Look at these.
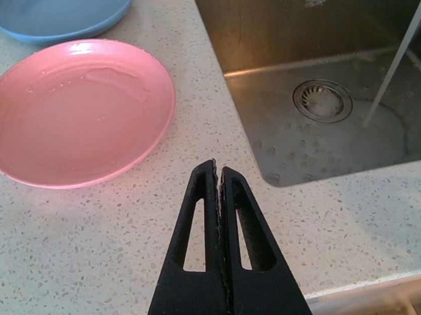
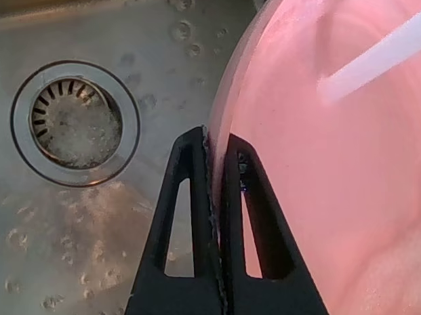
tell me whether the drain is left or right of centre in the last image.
left
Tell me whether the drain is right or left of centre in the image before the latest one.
right
